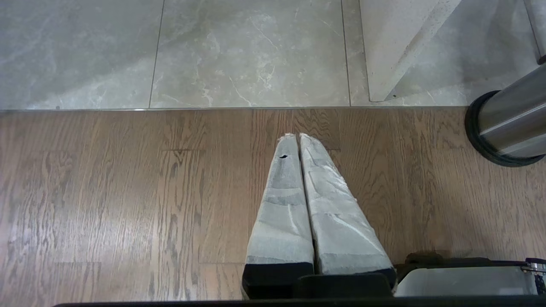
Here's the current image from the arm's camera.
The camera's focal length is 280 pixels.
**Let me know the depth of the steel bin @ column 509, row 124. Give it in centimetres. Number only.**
68.3

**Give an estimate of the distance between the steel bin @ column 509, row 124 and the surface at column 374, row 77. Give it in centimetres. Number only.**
35.0

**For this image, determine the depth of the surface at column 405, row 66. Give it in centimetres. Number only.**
65.3

